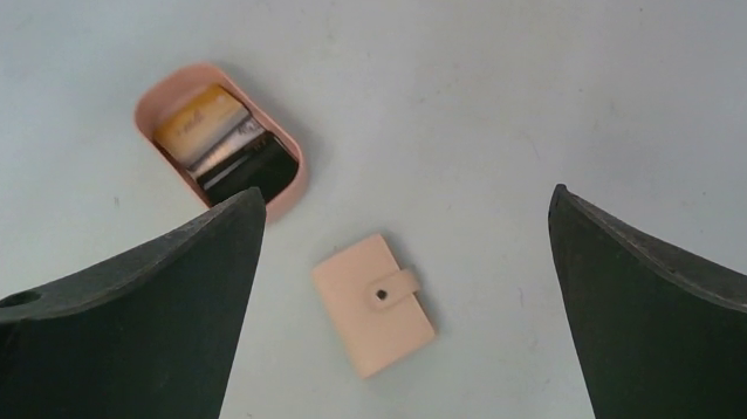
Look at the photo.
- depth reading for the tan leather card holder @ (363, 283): 44.0 centimetres
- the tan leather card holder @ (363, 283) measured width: 8.0 centimetres
